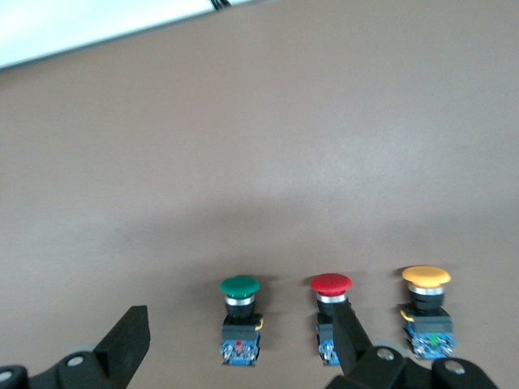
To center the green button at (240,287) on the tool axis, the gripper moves 0.3 inches left and 1.7 inches down.
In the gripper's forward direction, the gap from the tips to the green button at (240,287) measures 5.2 inches.
